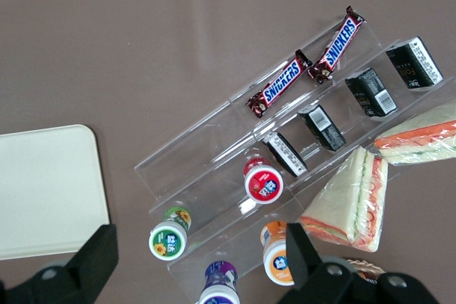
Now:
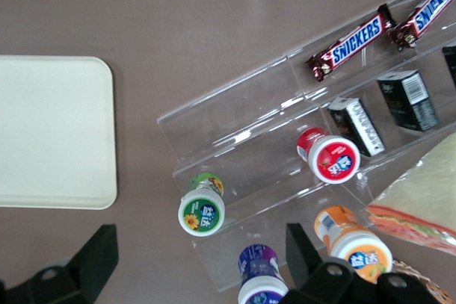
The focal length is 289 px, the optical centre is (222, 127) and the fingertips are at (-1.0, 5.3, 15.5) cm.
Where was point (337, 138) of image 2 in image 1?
[262, 167]
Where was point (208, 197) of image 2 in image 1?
[170, 228]
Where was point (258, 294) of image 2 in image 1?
[209, 300]
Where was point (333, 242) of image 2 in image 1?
[264, 250]
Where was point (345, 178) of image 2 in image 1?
[274, 198]
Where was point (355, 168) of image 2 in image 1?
[280, 189]
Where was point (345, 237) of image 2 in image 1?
[271, 246]
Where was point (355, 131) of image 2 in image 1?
[280, 158]
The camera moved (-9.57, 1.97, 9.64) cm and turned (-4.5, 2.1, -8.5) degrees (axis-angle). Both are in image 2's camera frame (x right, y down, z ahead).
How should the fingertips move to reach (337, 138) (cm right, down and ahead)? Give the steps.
Same point in image 1: (262, 167)
Lens distortion: small
With the camera's turn undone = (262, 167) rotated by (4.5, -2.1, 8.5) degrees = (246, 149)
Shift in x = 246 - 337 = -91 px
Pixels from centre = 246 - 222 = 24 px
Depth = (focal length × move right - pixels from centre × move ahead) / shift = (289 × (-9.57) - 24 × 9.64) / (-91) = (-2765.73 - 231.36) / (-91) = -2997.09 / (-91) = 32.9 cm
Right of the camera = (x - centre x) × depth / focal length = (337 - 222) × 32.9 / 289 = 13.1 cm
Down from the camera = (y - centre y) × depth / focal length = (138 - 127) × 32.9 / 289 = 1.3 cm
Offset = (right, down, depth) - fingertips = (13.1, 1.3, 32.9) - (-1.0, 5.3, 15.5) = (14.1, -4.0, 17.4) cm
If I closed now, would that point be between the fingertips? no
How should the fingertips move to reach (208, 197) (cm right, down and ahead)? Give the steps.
Same point in image 1: (170, 228)
Lens distortion: small
With the camera's turn undone = (170, 228) rotated by (4.5, -2.1, 8.5) degrees = (148, 195)
Shift in x = 148 - 208 = -60 px
Pixels from centre = 148 - 222 = -74 px
Depth = (focal length × move right - pixels from centre × move ahead) / shift = (289 × (-9.57) - (-74) × 9.64) / (-60) = (-2765.73 - (-713.36)) / (-60) = -2052.37 / (-60) = 34.2 cm
Right of the camera = (x - centre x) × depth / focal length = (208 - 222) × 34.2 / 289 = -1.7 cm
Down from the camera = (y - centre y) × depth / focal length = (197 - 127) × 34.2 / 289 = 8.3 cm
Offset = (right, down, depth) - fingertips = (-1.7, 8.3, 34.2) - (-1.0, 5.3, 15.5) = (-0.7, 3.0, 18.7) cm
If I closed now, would that point be between the fingertips? no
